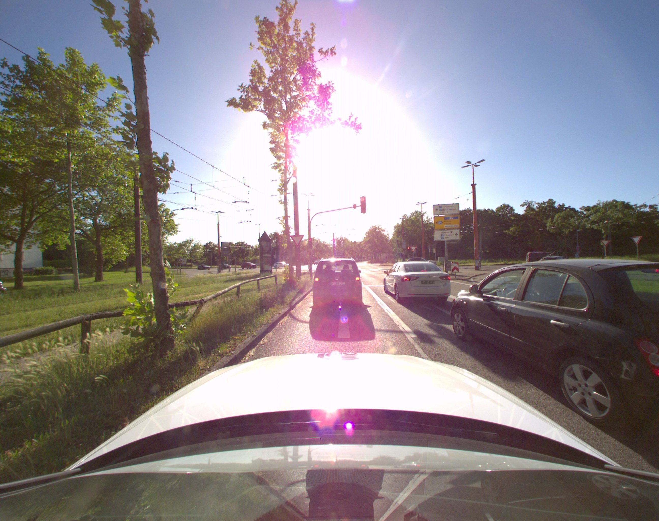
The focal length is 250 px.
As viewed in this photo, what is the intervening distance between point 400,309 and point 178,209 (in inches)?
644

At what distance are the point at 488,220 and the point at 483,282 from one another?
2648 inches

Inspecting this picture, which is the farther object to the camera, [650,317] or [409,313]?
[409,313]

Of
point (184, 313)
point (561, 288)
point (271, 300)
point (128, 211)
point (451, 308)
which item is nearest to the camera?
point (561, 288)

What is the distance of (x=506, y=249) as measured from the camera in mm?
62118

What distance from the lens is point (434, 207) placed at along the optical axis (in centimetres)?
2228

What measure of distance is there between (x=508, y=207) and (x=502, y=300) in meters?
77.3

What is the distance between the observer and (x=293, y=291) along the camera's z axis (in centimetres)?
1097

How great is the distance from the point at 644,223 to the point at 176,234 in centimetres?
8767

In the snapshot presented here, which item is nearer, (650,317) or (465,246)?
(650,317)

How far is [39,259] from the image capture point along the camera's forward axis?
131ft

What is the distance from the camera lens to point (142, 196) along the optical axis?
357 cm

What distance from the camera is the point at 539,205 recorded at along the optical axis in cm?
6177

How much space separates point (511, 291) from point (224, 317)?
536cm

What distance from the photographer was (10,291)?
10897 mm

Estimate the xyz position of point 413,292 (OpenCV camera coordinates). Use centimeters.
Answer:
(264, 110, 816)

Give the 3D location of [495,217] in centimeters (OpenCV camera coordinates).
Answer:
(3875, -978, 5931)

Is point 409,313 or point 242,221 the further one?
point 242,221

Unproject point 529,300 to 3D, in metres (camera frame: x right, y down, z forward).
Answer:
(2.59, 0.54, 3.27)

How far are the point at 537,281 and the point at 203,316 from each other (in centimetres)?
559

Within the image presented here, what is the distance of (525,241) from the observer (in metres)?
61.9

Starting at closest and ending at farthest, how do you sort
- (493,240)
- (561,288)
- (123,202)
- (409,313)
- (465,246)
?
(561,288)
(409,313)
(123,202)
(493,240)
(465,246)

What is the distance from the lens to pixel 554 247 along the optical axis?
57.9m
